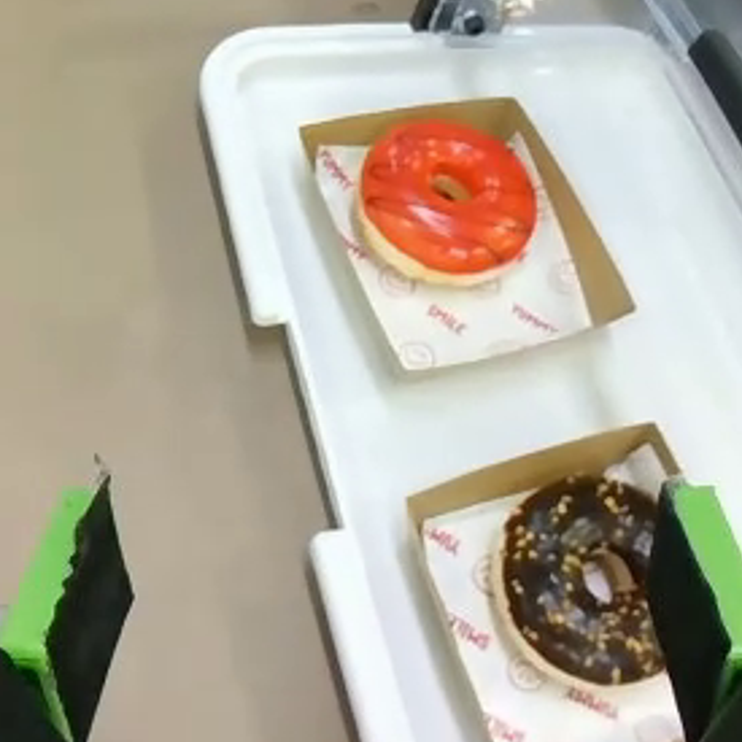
Prompt: If the gripper were lined up over the red-glazed donut at x=446, y=190 but meant to reach the chocolate donut at x=576, y=524, which way should it shift in the image, right or left?
Response: right

Prompt: If I put my fingers on the right side of the red-glazed donut at x=446, y=190, from the camera's view, are they between the red-glazed donut at x=446, y=190 and the chocolate donut at x=576, y=524?
Response: yes

